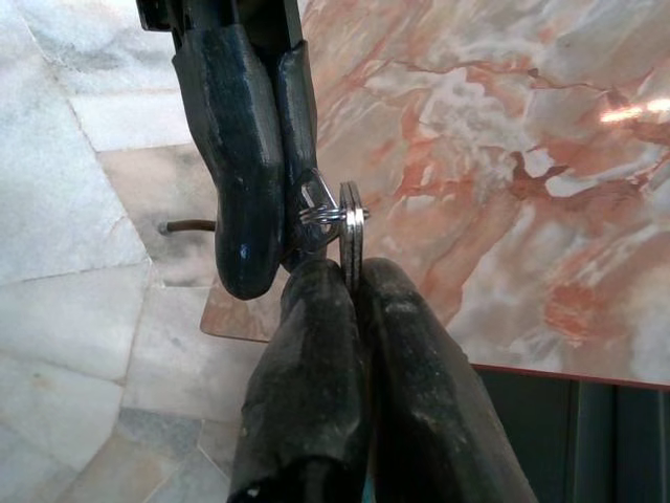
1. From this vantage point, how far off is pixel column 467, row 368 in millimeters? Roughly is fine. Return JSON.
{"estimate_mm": 63}
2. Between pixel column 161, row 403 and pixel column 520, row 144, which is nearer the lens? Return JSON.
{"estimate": "pixel column 520, row 144"}
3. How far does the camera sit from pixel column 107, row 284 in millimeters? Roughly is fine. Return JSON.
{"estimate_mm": 815}
